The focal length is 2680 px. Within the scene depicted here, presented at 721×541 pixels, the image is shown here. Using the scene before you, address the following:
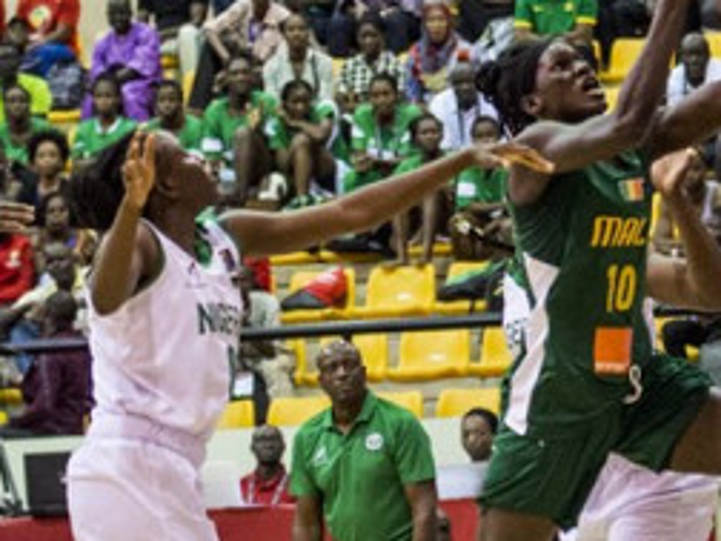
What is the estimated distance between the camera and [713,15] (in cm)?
1763

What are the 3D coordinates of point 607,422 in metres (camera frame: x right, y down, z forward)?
(0.73, 0.45, 7.91)

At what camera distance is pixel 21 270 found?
54.7ft

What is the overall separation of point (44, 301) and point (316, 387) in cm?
168

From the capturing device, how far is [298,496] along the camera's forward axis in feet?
36.2

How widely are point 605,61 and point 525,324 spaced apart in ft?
33.1

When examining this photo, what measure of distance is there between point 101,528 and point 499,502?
1.20 metres

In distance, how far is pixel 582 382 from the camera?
7.90 meters

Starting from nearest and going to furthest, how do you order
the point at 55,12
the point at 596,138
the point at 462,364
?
the point at 596,138, the point at 462,364, the point at 55,12

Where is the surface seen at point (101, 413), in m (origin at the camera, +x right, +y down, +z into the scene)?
(-0.74, 0.41, 7.67)

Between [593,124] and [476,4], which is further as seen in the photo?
[476,4]

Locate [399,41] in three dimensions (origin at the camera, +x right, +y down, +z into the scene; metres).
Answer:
(0.27, -1.58, 18.41)

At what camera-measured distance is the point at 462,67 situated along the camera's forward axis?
16766 mm

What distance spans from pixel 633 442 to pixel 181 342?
1.40 metres

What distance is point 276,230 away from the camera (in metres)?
7.86

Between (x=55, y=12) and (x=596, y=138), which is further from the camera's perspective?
(x=55, y=12)

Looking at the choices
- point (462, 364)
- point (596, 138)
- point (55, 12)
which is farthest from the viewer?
point (55, 12)

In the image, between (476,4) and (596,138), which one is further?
(476,4)

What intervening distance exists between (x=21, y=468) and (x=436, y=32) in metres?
4.90

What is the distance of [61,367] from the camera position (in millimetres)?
14915

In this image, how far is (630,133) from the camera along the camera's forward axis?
7415mm

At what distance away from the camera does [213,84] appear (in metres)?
18.1

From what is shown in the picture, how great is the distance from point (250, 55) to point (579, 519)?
32.5 feet
